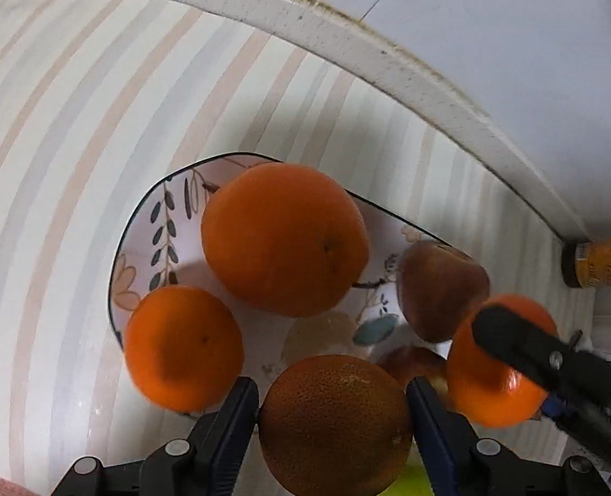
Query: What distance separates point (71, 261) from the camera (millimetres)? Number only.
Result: 167
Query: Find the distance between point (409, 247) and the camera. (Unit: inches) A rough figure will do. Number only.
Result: 9
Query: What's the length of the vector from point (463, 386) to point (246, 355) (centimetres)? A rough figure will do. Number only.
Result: 13
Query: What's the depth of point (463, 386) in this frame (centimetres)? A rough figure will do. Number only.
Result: 13
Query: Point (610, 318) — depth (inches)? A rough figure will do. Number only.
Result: 15
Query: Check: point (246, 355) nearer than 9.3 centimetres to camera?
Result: no
